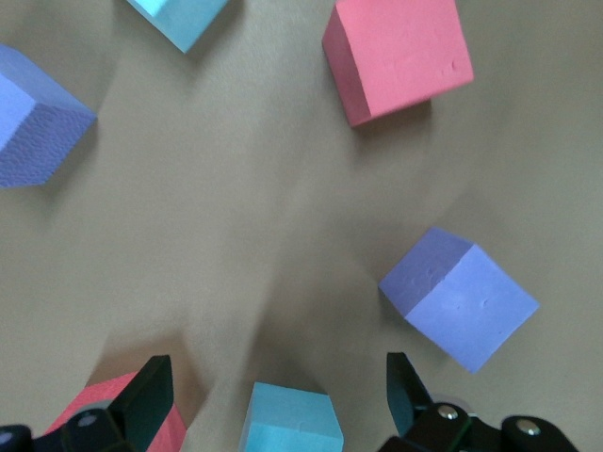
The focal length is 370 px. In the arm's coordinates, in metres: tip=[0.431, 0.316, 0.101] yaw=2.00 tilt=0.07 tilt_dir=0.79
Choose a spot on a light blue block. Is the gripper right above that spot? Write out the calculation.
Light blue block: at (287, 419)
Where the gripper would land: (284, 282)
Offset right in the picture ≈ 0.001 m
Offset up in the picture ≈ -0.081 m
Picture right, in the arm's axes = (cos(yaw), sin(yaw)) = (cos(2.00), sin(2.00)) = (-0.416, 0.909)
Picture up, in the arm's axes = (-sin(yaw), cos(yaw)) = (-0.909, -0.416)
Move = offset right × picture right + offset up × picture up = 0.001 × (-0.416, 0.909) + (-0.081) × (-0.909, -0.416) = (0.073, 0.035) m
Target = tip + move = (0.431, 0.316) + (0.073, 0.035) = (0.504, 0.351) m
Distance to move = √(0.073² + 0.035²) = 0.081 m
Lined up (within 0.02 m)? 0.081 ≥ 0.02, so no
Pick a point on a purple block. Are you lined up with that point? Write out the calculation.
Purple block: at (447, 286)
Where the gripper would land: (284, 282)
Offset right in the picture ≈ 0.097 m
Offset up in the picture ≈ 0.014 m
Picture right, in the arm's axes = (cos(yaw), sin(yaw)) = (cos(2.00), sin(2.00)) = (-0.416, 0.909)
Picture up, in the arm's axes = (-sin(yaw), cos(yaw)) = (-0.909, -0.416)
Move = offset right × picture right + offset up × picture up = 0.097 × (-0.416, 0.909) + 0.014 × (-0.909, -0.416) = (-0.053, 0.082) m
Target = tip + move = (0.431, 0.316) + (-0.053, 0.082) = (0.378, 0.398) m
Distance to move = √((-0.053)² + 0.082²) = 0.098 m
Lined up (within 0.02 m)? 0.098 ≥ 0.02, so no
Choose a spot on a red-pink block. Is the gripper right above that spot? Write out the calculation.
Red-pink block: at (397, 52)
Where the gripper would land: (284, 282)
Offset right in the picture ≈ 0.062 m
Offset up in the picture ≈ 0.143 m
Picture right, in the arm's axes = (cos(yaw), sin(yaw)) = (cos(2.00), sin(2.00)) = (-0.416, 0.909)
Picture up, in the arm's axes = (-sin(yaw), cos(yaw)) = (-0.909, -0.416)
Move = offset right × picture right + offset up × picture up = 0.062 × (-0.416, 0.909) + 0.143 × (-0.909, -0.416) = (-0.156, -0.003) m
Target = tip + move = (0.431, 0.316) + (-0.156, -0.003) = (0.275, 0.313) m
Distance to move = √((-0.156)² + (-0.003)²) = 0.156 m
Lined up (within 0.02 m)? 0.156 ≥ 0.02, so no
